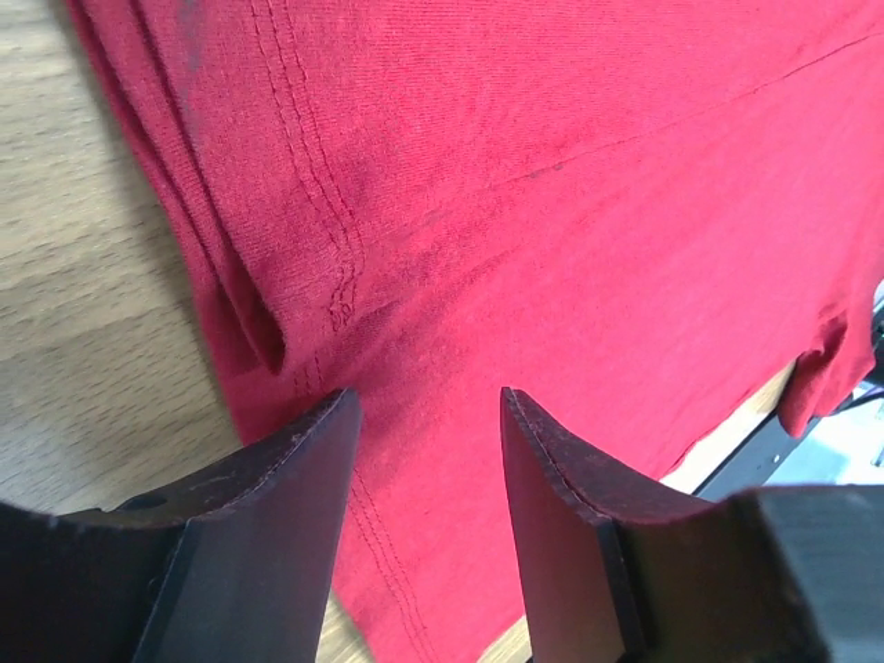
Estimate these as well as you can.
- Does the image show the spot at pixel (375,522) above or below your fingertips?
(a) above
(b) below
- (b) below
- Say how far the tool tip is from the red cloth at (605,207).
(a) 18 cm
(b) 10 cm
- (b) 10 cm
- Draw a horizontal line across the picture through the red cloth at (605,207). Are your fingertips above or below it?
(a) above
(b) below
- (b) below
